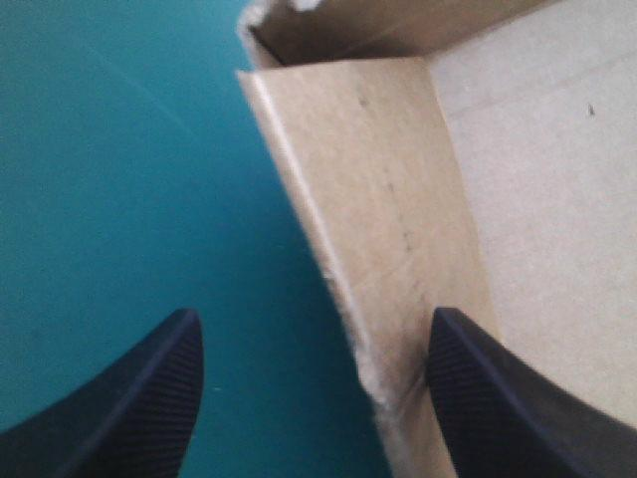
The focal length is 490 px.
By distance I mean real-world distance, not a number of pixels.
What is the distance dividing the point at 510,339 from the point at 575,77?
0.323 feet

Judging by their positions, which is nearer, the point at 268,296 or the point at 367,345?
the point at 367,345

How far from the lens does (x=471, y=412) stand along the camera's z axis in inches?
3.68

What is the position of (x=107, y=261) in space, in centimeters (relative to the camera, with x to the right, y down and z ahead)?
(-9.4, 2.1, 22.5)

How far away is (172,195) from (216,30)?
71 millimetres

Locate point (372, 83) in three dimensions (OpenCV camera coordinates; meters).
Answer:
(0.016, -0.035, 0.132)

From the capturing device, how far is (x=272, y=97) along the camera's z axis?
0.300ft

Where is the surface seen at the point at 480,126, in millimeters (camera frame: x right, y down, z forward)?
(60, -32, 178)

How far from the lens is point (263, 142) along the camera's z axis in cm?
20.3

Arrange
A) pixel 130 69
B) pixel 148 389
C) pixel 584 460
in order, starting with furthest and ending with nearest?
pixel 130 69 > pixel 148 389 > pixel 584 460

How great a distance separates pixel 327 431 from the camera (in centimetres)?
22.1

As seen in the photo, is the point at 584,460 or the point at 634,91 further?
the point at 634,91

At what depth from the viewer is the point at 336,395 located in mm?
218

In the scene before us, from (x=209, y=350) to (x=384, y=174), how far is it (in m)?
0.138

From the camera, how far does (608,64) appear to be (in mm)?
167

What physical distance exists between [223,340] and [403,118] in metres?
0.133

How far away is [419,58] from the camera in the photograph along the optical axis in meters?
0.171

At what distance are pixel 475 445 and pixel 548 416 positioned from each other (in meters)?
0.024

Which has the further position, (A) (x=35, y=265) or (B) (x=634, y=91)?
(A) (x=35, y=265)

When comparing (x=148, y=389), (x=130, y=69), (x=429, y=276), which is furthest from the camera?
(x=130, y=69)

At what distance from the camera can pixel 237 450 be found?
23.0 cm

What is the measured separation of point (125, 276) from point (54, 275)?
0.036 m

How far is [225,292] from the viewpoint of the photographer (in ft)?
0.715
